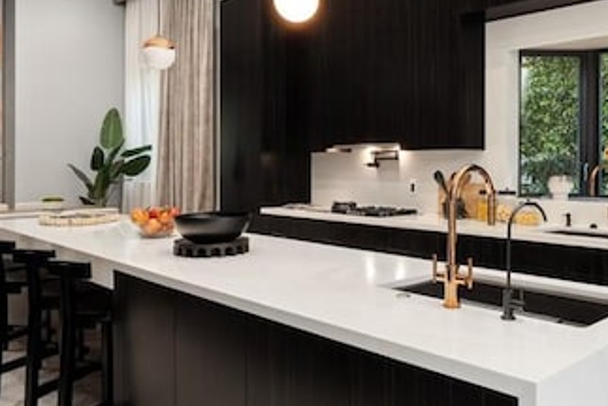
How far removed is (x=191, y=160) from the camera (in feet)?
22.8

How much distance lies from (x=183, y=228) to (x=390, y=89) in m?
2.34

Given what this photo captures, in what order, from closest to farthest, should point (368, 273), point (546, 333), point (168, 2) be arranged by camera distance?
1. point (546, 333)
2. point (368, 273)
3. point (168, 2)

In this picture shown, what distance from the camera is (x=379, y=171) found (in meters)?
5.02

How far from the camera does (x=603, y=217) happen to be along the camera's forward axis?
345 cm

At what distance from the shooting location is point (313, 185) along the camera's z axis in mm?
5760

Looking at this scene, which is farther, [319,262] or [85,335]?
[85,335]

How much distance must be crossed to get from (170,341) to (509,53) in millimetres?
2954

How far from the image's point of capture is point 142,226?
11.2ft

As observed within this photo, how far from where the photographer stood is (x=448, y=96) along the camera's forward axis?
4.06 metres

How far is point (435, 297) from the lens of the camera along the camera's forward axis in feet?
6.27

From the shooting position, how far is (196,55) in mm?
6808

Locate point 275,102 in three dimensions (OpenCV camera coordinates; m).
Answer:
(-0.23, -0.93, 5.39)

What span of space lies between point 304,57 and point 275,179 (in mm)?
1167

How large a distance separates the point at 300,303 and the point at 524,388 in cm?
82

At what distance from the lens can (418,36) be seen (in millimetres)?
4196

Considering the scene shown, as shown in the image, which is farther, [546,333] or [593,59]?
[593,59]

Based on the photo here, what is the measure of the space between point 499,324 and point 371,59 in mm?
3469

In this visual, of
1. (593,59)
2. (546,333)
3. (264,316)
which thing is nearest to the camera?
(546,333)

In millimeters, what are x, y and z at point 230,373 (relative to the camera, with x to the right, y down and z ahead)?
(-227, 558, 2024)

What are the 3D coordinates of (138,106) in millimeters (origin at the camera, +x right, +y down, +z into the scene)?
(-2183, -1337, 8281)

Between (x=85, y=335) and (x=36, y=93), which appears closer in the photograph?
(x=85, y=335)
